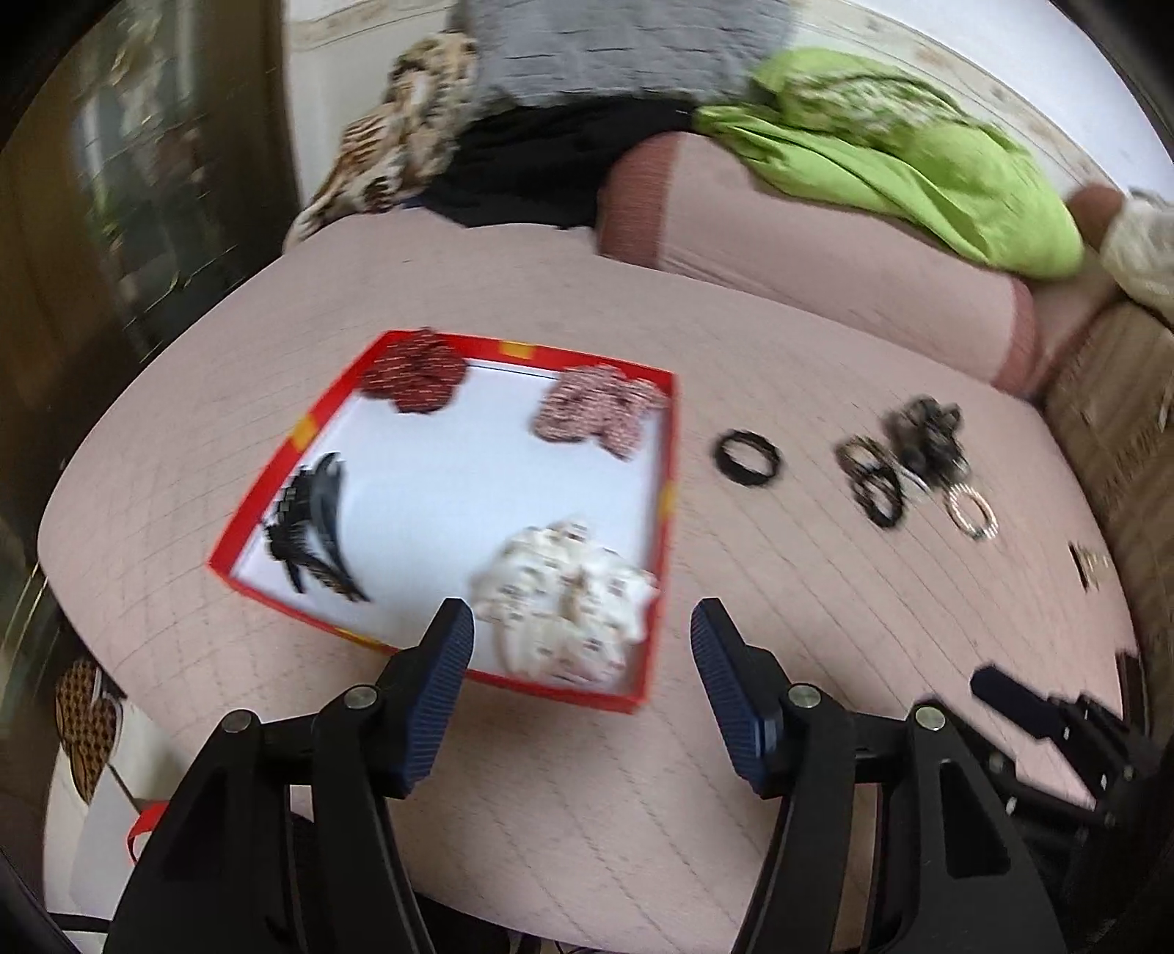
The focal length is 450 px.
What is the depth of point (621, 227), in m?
0.591
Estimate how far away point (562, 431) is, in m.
0.313
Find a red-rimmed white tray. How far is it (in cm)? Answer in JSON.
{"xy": [257, 500], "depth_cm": 24.5}
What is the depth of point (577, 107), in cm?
53.6
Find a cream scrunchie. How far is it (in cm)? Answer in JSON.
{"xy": [566, 599], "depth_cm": 21.5}
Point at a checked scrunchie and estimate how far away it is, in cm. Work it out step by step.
Location: (599, 412)
Endpoints: (549, 390), (642, 430)
Size in the image = sqrt((642 - 549)**2 + (430 - 390)**2) = 101 px
Actual size ~ 7.1 cm
Depth = focal length * actual size / size in the image = 450 * 7.1 / 101 = 31.6 cm
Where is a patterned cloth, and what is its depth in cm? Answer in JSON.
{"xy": [397, 147], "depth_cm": 57.8}
